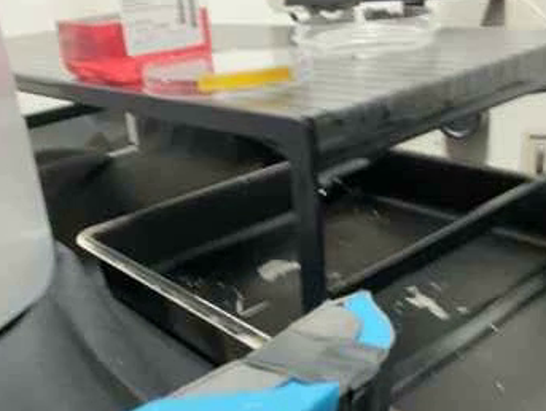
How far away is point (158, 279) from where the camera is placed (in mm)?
427

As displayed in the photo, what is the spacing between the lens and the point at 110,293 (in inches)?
19.15

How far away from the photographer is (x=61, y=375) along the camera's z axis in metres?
0.39

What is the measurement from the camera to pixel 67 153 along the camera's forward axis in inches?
31.95

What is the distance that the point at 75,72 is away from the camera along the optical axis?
0.44 meters

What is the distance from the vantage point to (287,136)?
0.29m

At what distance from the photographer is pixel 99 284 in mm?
495

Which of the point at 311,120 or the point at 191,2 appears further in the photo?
the point at 191,2

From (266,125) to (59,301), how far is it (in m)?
0.22

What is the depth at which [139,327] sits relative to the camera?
0.45 metres

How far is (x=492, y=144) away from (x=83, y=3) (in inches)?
14.37

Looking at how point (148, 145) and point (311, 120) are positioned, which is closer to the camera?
point (311, 120)

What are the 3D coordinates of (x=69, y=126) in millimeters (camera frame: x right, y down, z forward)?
(-246, -95, 861)

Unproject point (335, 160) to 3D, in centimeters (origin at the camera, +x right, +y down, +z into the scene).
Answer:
(2.6, -1.9, 29.5)

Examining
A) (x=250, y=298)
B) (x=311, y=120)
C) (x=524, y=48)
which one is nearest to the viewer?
(x=311, y=120)

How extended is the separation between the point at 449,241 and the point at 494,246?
150 millimetres

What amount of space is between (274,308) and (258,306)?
0.01 meters

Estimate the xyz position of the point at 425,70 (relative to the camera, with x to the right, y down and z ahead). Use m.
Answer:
(0.074, -0.065, 0.350)

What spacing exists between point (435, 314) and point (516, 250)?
0.11 m

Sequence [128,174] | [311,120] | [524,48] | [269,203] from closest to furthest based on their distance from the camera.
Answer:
1. [311,120]
2. [524,48]
3. [269,203]
4. [128,174]

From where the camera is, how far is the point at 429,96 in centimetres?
32.9

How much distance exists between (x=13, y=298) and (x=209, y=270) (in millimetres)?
136

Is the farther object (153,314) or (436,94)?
(153,314)
